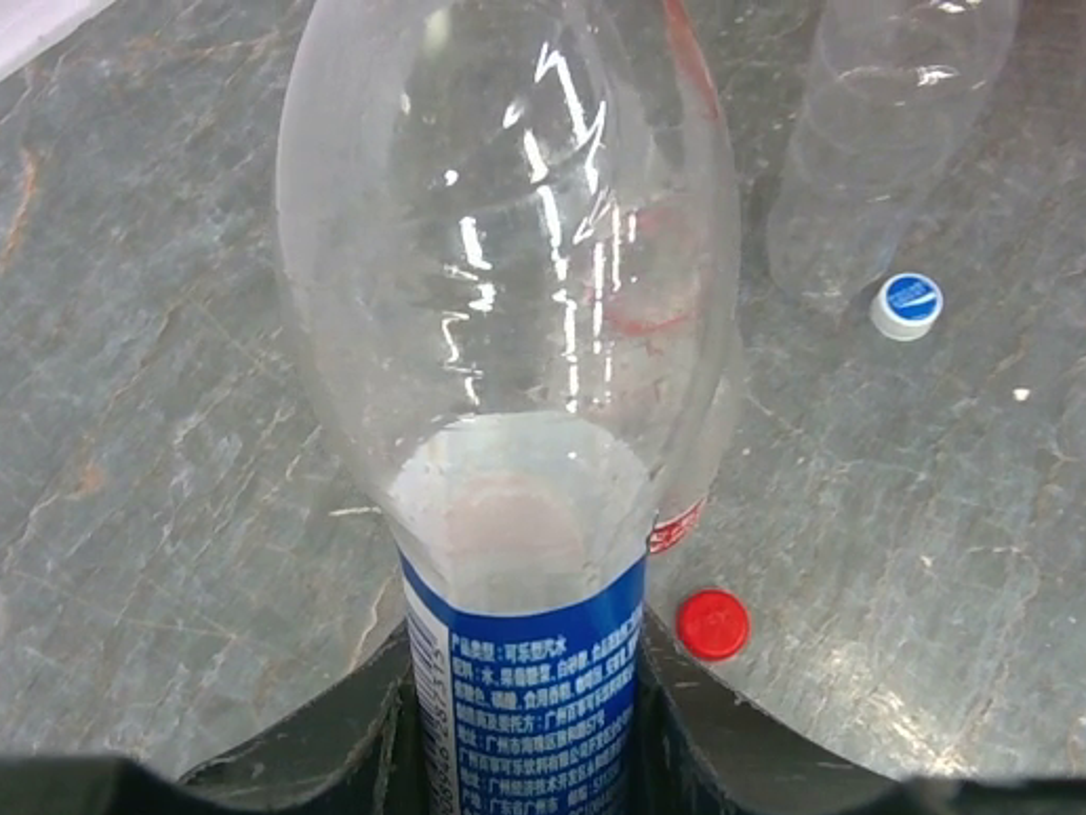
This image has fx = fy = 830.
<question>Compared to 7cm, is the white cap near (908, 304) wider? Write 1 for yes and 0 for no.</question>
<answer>0</answer>
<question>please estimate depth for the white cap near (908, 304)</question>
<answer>approx. 40.0cm</answer>
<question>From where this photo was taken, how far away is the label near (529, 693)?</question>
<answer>approx. 8.7cm</answer>
